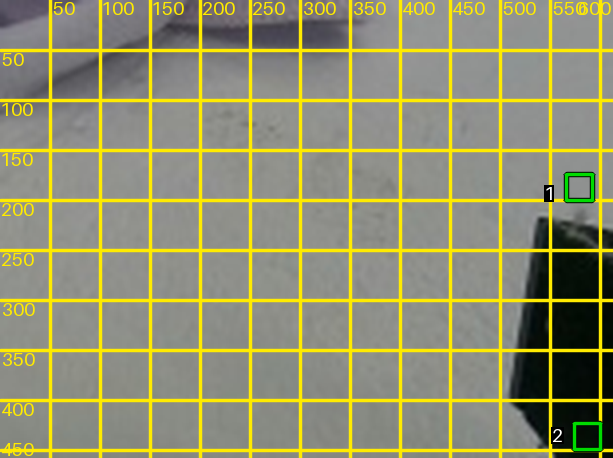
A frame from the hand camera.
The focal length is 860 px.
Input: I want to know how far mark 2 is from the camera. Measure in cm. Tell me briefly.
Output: Around 9.7 centimetres.
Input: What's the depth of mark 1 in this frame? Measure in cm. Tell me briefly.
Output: I'd estimate 20.1 centimetres.
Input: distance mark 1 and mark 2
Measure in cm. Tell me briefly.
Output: Around 11.2 centimetres.
